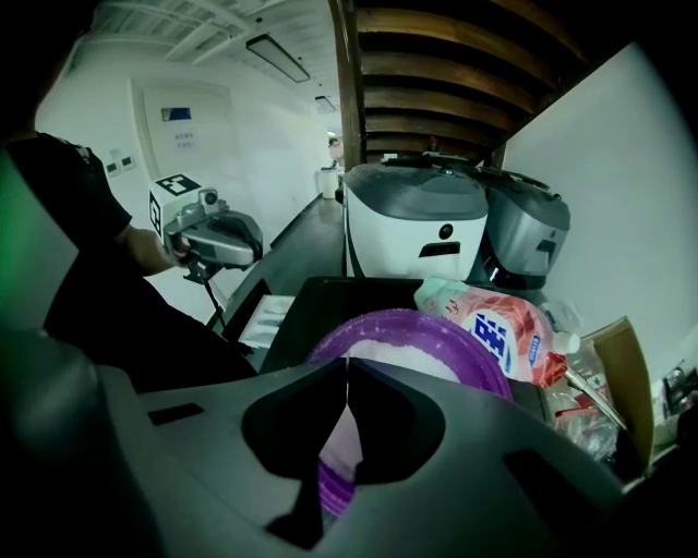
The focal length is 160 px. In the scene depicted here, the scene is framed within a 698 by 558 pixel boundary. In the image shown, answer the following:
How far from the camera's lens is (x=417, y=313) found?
0.489 feet

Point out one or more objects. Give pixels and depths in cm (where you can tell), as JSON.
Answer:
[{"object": "pink detergent bag", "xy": [504, 330]}, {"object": "pale drawer-like tray", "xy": [253, 317], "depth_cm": 41.8}]

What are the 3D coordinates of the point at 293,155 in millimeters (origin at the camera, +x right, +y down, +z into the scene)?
(-995, -2301, 2576)

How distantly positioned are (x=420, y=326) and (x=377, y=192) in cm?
42.3

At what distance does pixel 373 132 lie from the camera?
112.6cm

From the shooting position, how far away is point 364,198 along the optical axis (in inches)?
19.01

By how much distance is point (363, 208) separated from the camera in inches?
19.70

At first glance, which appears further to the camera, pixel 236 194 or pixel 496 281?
pixel 236 194

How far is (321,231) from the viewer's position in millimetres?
2588

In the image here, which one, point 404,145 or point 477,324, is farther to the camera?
point 404,145

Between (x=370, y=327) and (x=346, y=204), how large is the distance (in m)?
0.635

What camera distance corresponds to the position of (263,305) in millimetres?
448

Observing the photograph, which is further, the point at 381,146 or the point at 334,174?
the point at 334,174

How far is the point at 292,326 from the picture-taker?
13.05 inches

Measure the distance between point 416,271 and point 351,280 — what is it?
0.869 ft

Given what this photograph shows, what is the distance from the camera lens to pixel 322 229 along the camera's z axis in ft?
8.670

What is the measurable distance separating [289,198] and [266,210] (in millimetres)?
732

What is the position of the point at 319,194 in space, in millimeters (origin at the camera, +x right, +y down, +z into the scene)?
(-738, -2196, 4006)
